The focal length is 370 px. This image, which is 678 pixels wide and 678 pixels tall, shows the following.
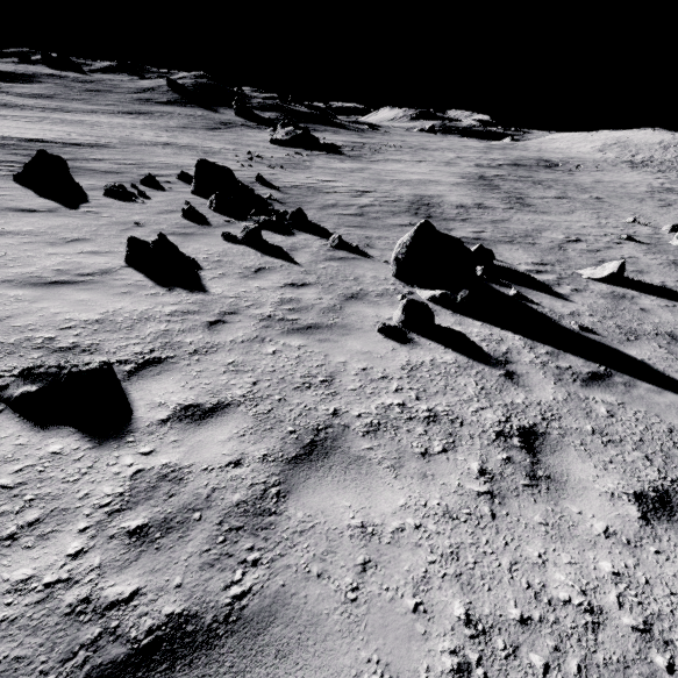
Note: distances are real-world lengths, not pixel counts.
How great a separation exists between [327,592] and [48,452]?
7.54 feet

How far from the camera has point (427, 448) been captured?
138 inches

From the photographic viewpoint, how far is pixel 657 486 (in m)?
3.52

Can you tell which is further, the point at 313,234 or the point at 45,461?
the point at 313,234

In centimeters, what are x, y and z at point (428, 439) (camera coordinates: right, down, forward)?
(86, 96, 363)

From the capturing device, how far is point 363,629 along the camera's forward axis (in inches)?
81.0

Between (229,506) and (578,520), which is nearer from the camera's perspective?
(229,506)

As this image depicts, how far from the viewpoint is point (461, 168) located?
120 ft

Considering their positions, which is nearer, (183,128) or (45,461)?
(45,461)

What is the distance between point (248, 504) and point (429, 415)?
83.2 inches

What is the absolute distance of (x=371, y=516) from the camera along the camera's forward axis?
2.72 metres

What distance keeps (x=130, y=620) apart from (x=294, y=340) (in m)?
3.53

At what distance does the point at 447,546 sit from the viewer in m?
2.61

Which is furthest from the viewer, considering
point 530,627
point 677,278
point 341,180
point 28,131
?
point 28,131

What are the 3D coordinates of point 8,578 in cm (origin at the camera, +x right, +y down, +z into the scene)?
(-178, 129, 200)

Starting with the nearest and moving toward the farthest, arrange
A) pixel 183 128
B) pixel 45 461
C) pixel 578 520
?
pixel 45 461 < pixel 578 520 < pixel 183 128

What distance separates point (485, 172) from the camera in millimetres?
34750

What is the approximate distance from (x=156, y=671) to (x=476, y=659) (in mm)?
1605

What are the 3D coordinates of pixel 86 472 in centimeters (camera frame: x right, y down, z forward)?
(-183, 97, 268)

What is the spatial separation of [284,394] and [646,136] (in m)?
96.9

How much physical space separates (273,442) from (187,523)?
970 mm

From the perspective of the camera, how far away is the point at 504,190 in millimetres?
25724

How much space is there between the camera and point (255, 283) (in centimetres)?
701
